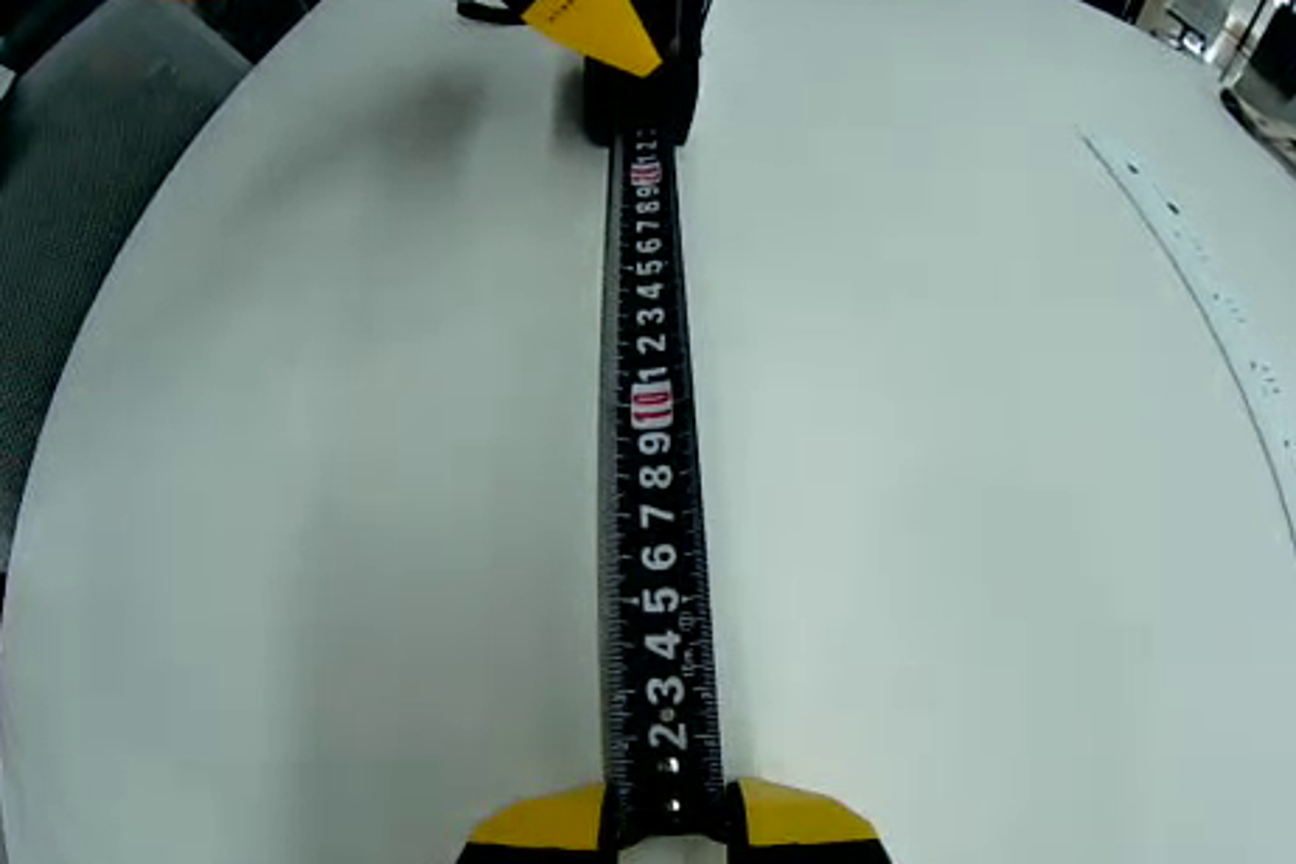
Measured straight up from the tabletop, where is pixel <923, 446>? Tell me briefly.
Its height is 0.0 cm.
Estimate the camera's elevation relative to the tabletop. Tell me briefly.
It's 14.2 cm up.
